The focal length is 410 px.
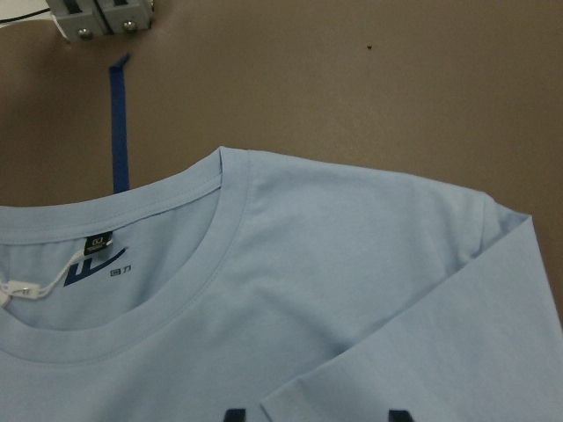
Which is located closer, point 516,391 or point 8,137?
point 516,391

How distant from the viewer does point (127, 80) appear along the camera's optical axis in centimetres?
29.4

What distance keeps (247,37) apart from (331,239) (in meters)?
0.17

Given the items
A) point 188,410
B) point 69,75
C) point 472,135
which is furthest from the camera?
point 69,75

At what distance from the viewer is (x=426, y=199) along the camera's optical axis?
251mm

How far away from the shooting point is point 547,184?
25.5 cm

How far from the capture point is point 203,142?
0.27m

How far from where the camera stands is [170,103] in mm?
285

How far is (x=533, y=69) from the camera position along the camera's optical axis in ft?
0.95

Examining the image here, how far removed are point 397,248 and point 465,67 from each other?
0.15m

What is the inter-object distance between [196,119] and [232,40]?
0.244ft

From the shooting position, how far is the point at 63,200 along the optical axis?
0.839ft

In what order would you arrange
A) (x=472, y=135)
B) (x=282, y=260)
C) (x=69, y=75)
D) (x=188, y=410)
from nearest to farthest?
(x=188, y=410)
(x=282, y=260)
(x=472, y=135)
(x=69, y=75)

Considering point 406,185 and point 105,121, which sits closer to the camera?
point 406,185

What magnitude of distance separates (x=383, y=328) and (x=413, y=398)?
3.7 cm

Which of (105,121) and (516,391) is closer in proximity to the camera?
(516,391)

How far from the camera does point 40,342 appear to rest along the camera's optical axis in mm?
221

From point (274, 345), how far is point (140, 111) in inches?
7.13

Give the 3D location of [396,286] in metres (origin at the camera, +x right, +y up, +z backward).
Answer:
(0.065, -0.043, -0.231)

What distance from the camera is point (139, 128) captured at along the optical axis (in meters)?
0.28

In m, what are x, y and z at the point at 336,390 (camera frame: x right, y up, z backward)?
(0.028, -0.093, -0.209)

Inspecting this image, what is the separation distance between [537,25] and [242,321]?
1.010ft

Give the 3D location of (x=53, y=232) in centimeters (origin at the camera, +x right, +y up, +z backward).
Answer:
(-13.9, -1.4, -24.7)
